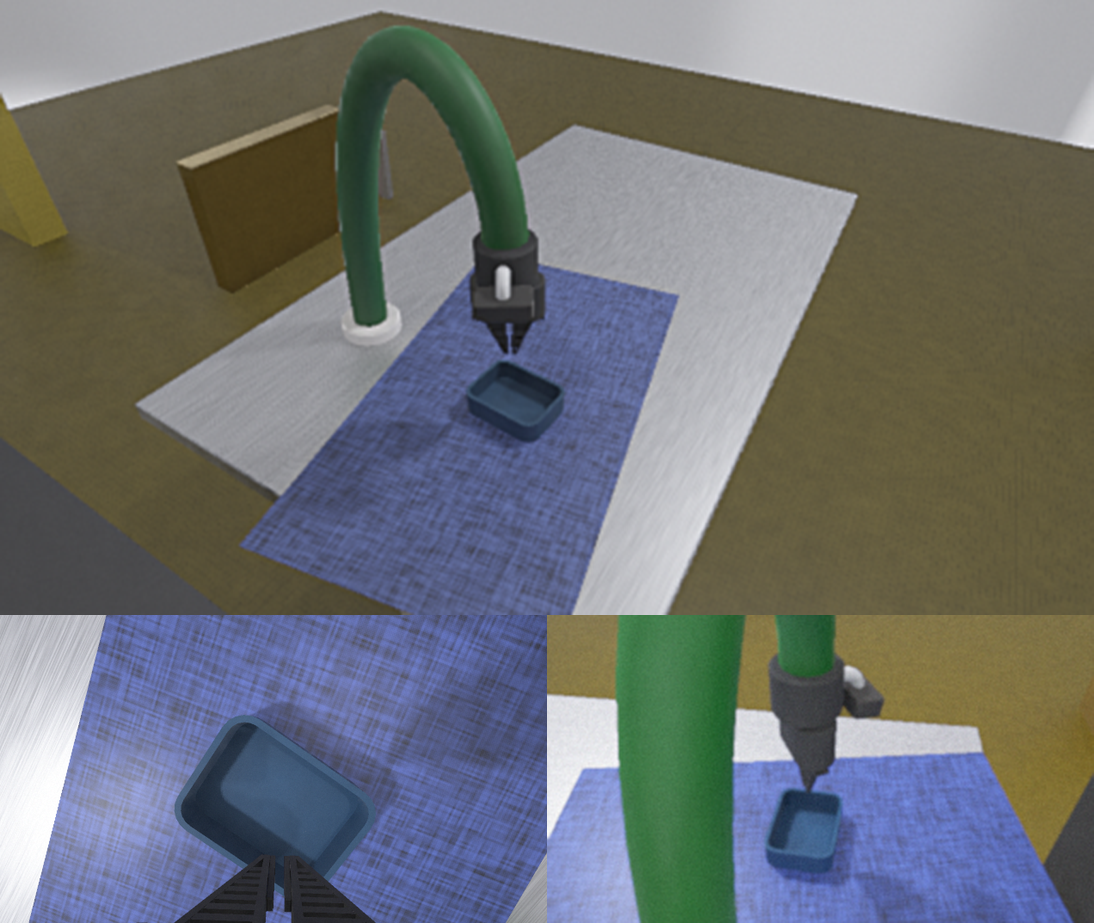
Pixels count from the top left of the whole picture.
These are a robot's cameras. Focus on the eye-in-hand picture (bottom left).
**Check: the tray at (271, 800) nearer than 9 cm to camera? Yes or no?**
No.

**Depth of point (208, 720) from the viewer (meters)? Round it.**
0.21 m.

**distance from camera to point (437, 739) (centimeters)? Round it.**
20 cm.

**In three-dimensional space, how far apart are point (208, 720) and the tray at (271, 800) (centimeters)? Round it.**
8 cm.

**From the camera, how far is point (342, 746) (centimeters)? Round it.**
20 cm.

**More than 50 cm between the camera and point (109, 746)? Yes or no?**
No.

